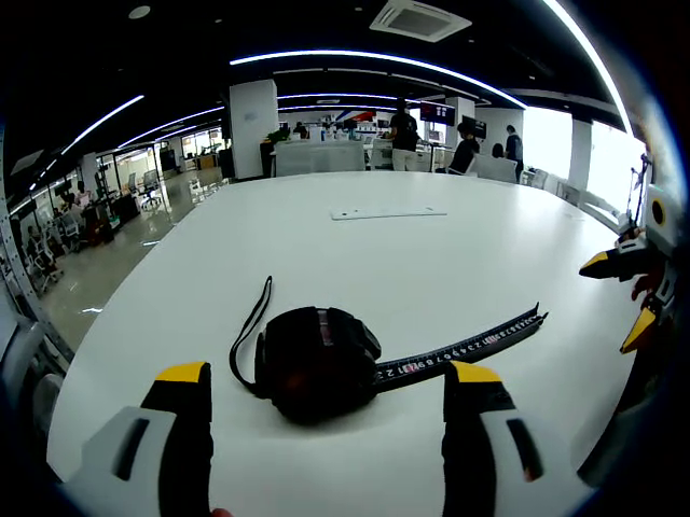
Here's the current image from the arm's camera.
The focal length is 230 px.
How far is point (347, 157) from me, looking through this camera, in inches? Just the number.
41.3

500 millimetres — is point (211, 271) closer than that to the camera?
yes

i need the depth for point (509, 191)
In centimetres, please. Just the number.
90.3

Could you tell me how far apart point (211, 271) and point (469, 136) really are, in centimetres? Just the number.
359.0

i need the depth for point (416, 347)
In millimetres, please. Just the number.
207

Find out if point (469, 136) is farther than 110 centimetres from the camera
yes

